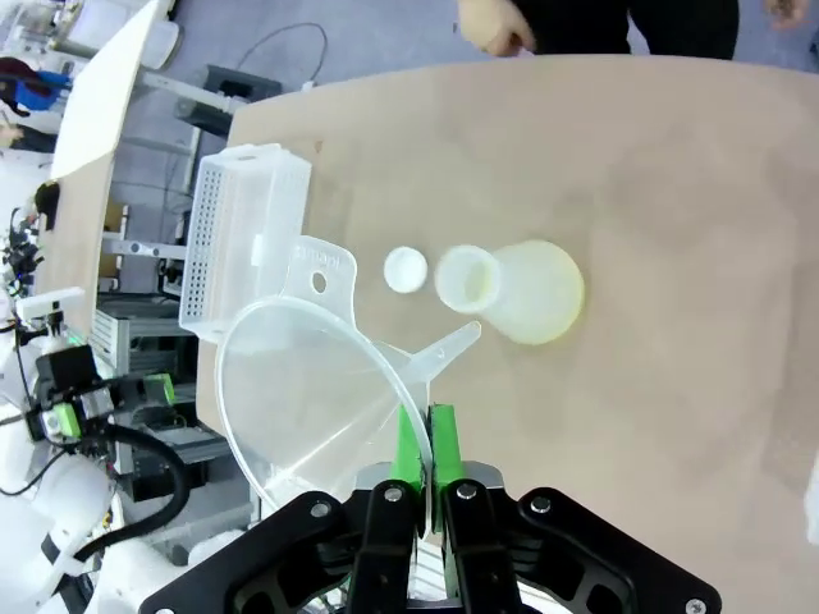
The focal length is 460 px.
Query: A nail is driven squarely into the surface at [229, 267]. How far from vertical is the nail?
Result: about 10°
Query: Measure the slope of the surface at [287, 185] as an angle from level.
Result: about 85°
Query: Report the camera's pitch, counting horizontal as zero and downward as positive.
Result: about 56°
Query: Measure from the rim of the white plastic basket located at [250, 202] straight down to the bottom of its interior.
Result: about 7.2 cm
